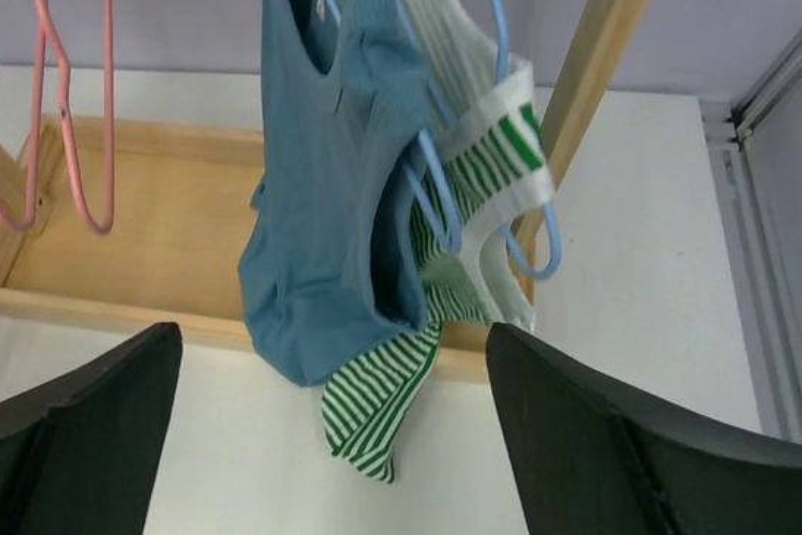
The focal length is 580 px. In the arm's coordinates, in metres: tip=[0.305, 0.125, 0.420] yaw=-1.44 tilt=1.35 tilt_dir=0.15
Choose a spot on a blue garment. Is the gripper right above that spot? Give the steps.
Blue garment: pixel (327, 271)
Where the gripper would land: (377, 497)
Offset right in the picture ≈ -0.032 m
Offset up in the picture ≈ 0.167 m
Picture right, in the arm's axes = (cos(yaw), sin(yaw)) = (cos(-1.44), sin(-1.44)) = (0.130, -0.991)
Picture up, in the arm's axes = (-sin(yaw), cos(yaw)) = (0.991, 0.130)
Move = offset right × picture right + offset up × picture up = -0.032 × (0.130, -0.991) + 0.167 × (0.991, 0.130) = (0.161, 0.053) m
New position = tip + move = (0.305, 0.125) + (0.161, 0.053) = (0.466, 0.178) m
Length of the move = √(0.161² + 0.053²) = 0.169 m
Lined up (within 0.02 m)? 0.169 ≥ 0.02, so no
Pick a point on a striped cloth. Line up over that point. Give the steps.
Striped cloth: pixel (487, 145)
Where the gripper would land: (377, 497)
Offset right in the picture ≈ 0.057 m
Offset up in the picture ≈ 0.090 m
Picture right, in the arm's axes = (cos(yaw), sin(yaw)) = (cos(-1.44), sin(-1.44)) = (0.130, -0.991)
Picture up, in the arm's axes = (-sin(yaw), cos(yaw)) = (0.991, 0.130)
Move = offset right × picture right + offset up × picture up = 0.057 × (0.130, -0.991) + 0.090 × (0.991, 0.130) = (0.097, -0.045) m
New position = tip + move = (0.305, 0.125) + (0.097, -0.045) = (0.402, 0.080) m
Length of the move = √(0.097² + (-0.045)²) = 0.107 m
Lined up before the move (within 0.02 m)? 0.107 ≥ 0.02, so no
